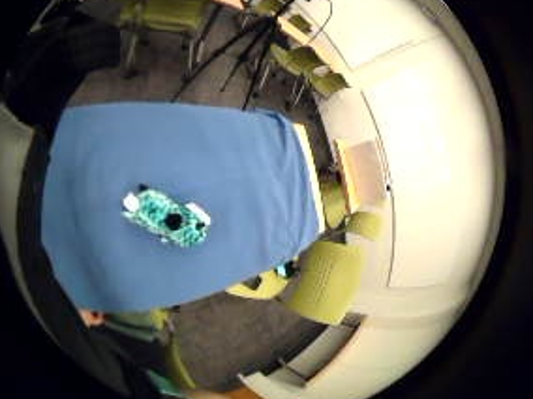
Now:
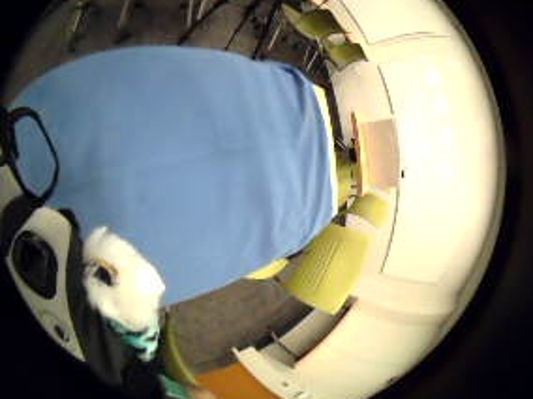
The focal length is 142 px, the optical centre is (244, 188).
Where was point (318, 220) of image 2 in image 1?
[305, 233]
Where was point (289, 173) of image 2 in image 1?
[276, 197]
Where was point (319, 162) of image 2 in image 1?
[302, 187]
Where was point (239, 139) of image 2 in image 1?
[237, 174]
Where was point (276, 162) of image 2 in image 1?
[265, 189]
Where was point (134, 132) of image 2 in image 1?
[165, 169]
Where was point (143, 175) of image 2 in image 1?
[171, 199]
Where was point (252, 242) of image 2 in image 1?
[249, 251]
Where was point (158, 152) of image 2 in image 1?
[182, 184]
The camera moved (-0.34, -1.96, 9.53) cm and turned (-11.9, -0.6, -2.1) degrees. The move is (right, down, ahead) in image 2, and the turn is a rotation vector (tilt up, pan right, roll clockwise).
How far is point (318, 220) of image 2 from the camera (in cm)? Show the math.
In image 1: (305, 233)
Lens distortion: too large to triangulate
Depth ≈ 37.4 cm
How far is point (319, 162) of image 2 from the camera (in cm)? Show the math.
In image 1: (302, 187)
Lens distortion: too large to triangulate
Depth ≈ 36.7 cm
